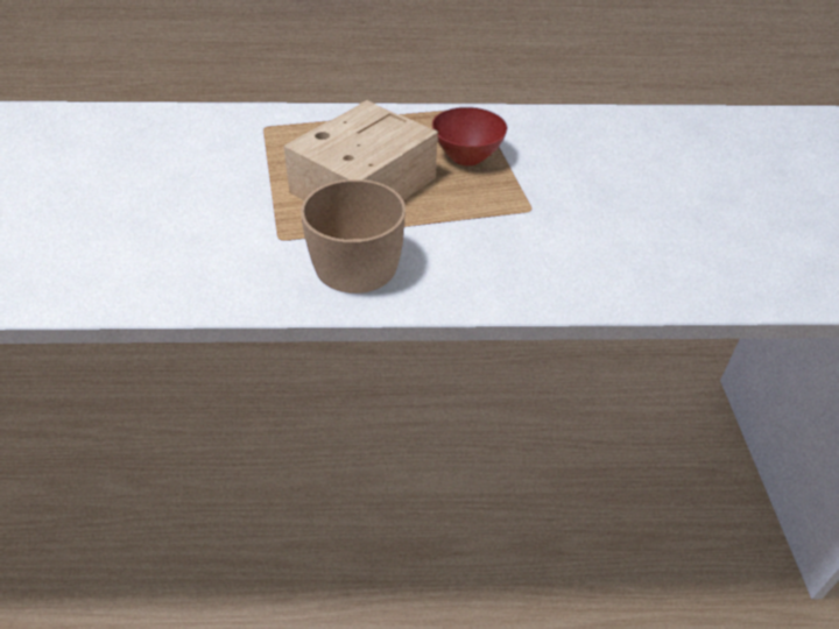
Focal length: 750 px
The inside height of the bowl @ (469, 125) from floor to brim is 5.3 cm.
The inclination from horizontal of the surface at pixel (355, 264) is 85°.
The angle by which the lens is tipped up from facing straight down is 46°.
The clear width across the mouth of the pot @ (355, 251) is 12.0 cm.
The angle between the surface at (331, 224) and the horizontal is 82°.
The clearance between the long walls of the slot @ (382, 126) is 3.5 cm.
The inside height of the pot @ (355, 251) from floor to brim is 8.7 cm.
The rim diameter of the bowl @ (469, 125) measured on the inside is 11.1 cm.
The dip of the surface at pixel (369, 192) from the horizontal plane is 89°.
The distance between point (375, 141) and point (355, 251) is 23.6 cm.
